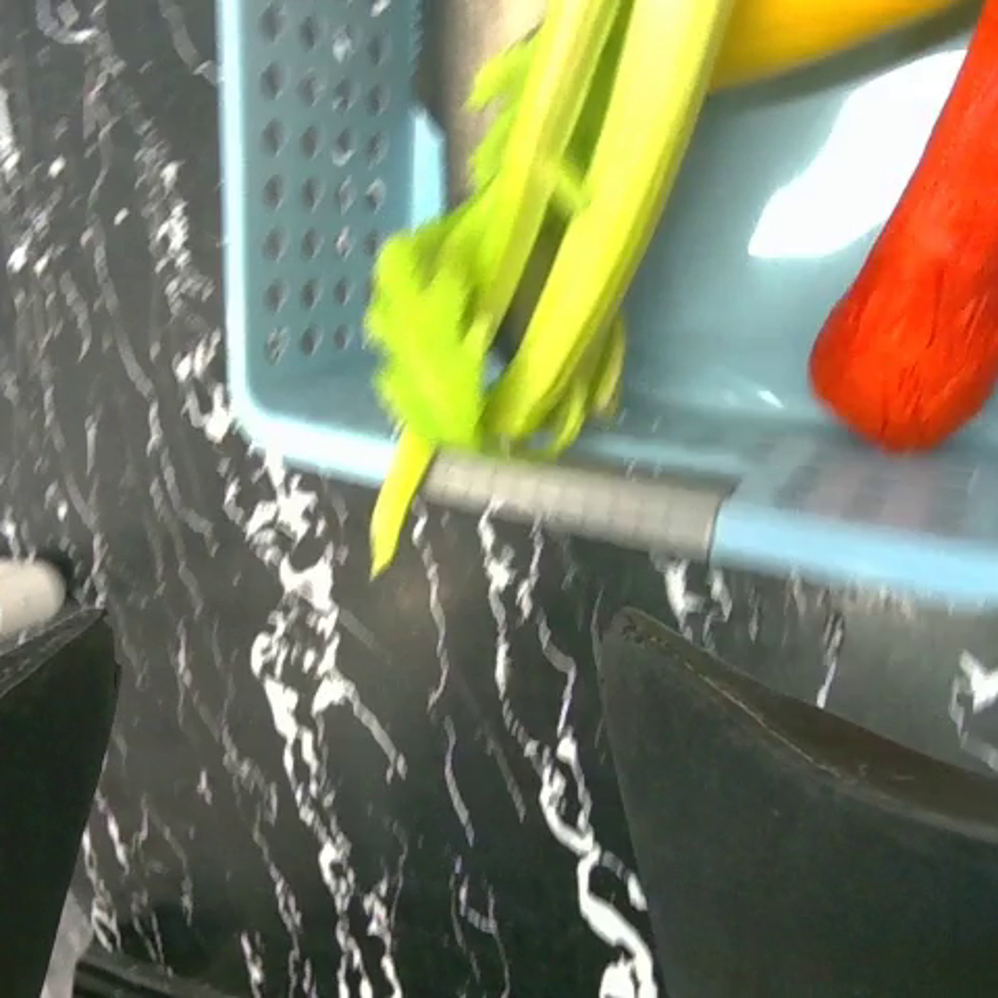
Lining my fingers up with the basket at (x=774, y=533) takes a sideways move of 9 centimetres right.
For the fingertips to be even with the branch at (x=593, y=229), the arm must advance 9 centimetres.
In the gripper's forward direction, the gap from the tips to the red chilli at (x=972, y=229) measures 8 centimetres.
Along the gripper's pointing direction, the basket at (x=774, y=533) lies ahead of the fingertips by 3 centimetres.
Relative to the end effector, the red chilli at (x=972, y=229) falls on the right.
